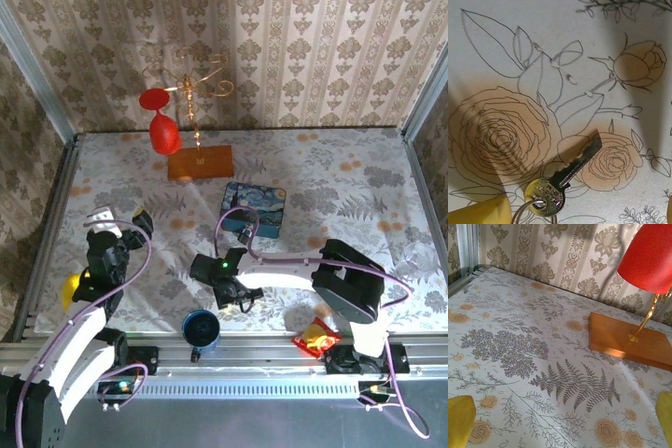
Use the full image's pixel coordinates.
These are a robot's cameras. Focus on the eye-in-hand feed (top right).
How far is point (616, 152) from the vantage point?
88mm

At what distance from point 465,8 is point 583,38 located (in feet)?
0.126

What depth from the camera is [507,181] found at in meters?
0.092

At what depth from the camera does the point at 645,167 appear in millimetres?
89

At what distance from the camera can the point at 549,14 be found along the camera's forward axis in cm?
7.6

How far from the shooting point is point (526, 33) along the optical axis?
7.8cm

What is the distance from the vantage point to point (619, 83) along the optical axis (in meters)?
0.081

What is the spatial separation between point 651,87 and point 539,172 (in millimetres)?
54

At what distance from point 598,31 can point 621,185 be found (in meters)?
0.061

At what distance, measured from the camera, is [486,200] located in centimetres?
8.9

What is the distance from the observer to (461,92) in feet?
0.272

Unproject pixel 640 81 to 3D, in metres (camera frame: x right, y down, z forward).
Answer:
(0.029, -0.011, 0.081)

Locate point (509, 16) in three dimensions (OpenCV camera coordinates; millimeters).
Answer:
(-16, -31, 76)

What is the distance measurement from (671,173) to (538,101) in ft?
0.204
